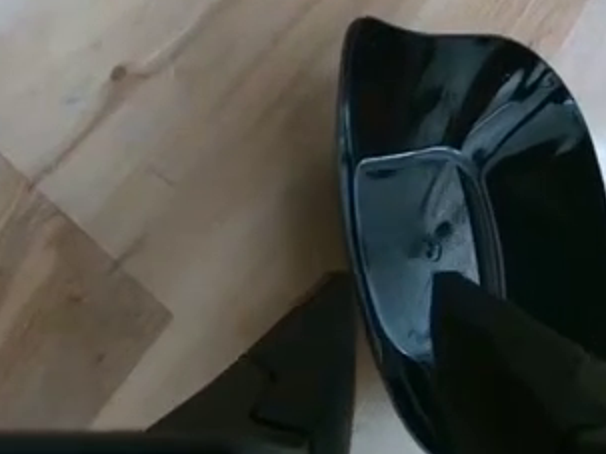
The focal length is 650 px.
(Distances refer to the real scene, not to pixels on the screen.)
Checking: how far is the spot at (259, 271) from the spot at (323, 367)? Roughly is fine. Write numbers in words.
Fifty-five millimetres.
What distance separates the spot at (259, 271) from the camera? Roughly is fine. Write numbers in words.
One hundred twenty-five millimetres.
Please estimate how far the spot at (45, 165) lies from the spot at (509, 83). Roughly is fine. Write numbers in words.
Ninety-six millimetres.
Which is more close to camera, the spot at (45, 165) or the spot at (573, 275)?
The spot at (45, 165).
Compare the depth of the spot at (323, 367) and the spot at (591, 189); which is closer to the camera?
The spot at (323, 367).
Which one's nearer, the spot at (131, 355) or the spot at (509, 83)?
The spot at (131, 355).
